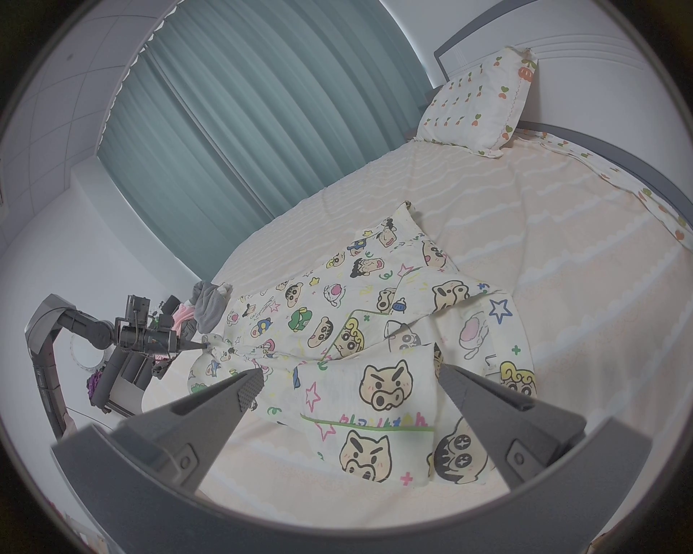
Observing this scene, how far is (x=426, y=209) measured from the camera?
360 mm

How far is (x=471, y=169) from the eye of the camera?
0.371 m

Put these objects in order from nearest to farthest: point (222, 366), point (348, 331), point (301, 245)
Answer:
point (348, 331), point (222, 366), point (301, 245)

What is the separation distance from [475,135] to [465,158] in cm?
8.7

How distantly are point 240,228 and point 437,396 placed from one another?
2.068m

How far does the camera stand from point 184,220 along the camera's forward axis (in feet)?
5.403

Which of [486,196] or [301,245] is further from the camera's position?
[301,245]

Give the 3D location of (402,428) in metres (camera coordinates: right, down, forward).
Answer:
(0.041, 0.110, 0.110)

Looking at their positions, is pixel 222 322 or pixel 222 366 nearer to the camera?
pixel 222 366

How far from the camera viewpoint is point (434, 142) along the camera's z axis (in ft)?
2.267

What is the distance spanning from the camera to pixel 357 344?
21.6 centimetres

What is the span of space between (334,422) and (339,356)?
82 millimetres

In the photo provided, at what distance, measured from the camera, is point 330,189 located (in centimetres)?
101.0

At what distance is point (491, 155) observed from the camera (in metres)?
0.375

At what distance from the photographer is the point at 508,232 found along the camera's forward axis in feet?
0.676

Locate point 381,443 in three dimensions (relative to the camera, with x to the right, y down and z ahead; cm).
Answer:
(2.7, 12.3, 10.9)

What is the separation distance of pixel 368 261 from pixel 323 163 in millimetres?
1354

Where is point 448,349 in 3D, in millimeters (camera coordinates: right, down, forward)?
(104, 73, 169)

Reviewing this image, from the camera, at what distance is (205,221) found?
5.481 ft

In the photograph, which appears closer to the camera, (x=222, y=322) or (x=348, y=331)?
(x=348, y=331)

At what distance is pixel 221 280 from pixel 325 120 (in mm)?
1312

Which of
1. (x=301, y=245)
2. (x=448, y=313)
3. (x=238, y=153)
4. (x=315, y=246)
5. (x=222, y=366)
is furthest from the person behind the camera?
(x=238, y=153)

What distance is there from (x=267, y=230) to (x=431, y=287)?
1240 millimetres
